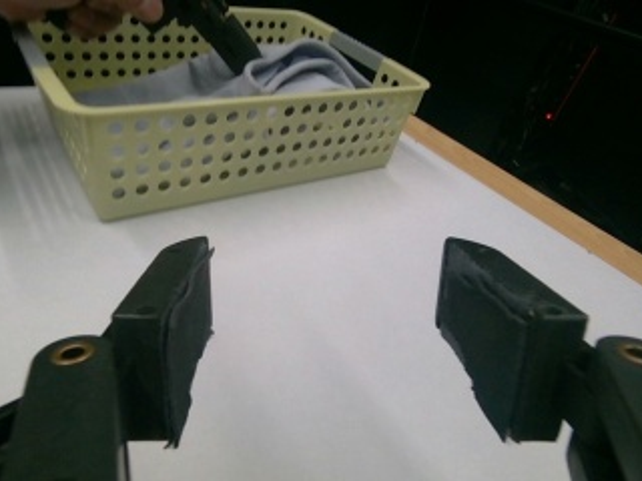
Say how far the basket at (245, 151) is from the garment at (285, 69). 3.1 inches.
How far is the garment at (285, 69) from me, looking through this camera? 13.3 inches.
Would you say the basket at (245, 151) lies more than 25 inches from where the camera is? No.
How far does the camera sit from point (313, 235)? 12.6 inches.
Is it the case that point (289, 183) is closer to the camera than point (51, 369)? No.
